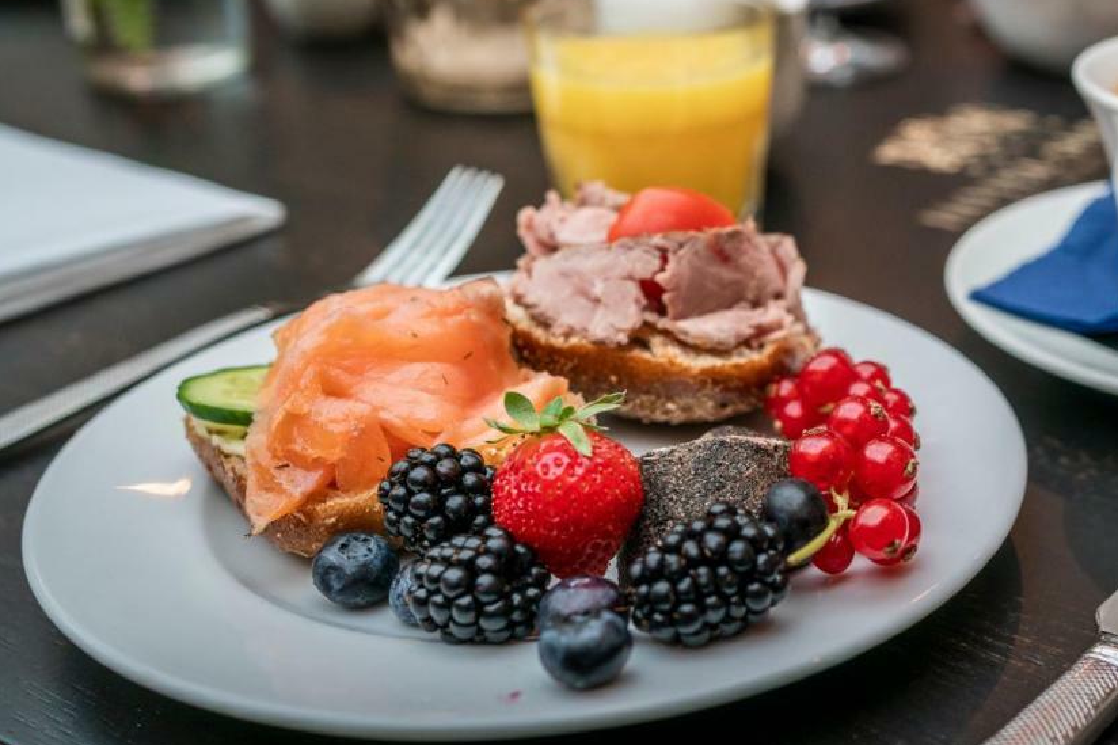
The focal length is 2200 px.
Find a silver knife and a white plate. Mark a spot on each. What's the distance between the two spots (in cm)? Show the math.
Silver knife: at (1110, 665), depth ≈ 44.8 cm
White plate: at (426, 687), depth ≈ 43.3 cm
Difference in the image plane ≈ 13.7 cm
Depth difference = 44.8 - 43.3 = 1.5 cm
Distance = √(difference in the image plane² + depth difference²) = √(13.7² + 1.5²) = 13.8 cm
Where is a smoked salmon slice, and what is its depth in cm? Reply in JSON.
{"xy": [380, 388], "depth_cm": 51.0}
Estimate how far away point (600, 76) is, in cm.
68.9
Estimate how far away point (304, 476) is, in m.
0.485
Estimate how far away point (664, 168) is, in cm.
69.5
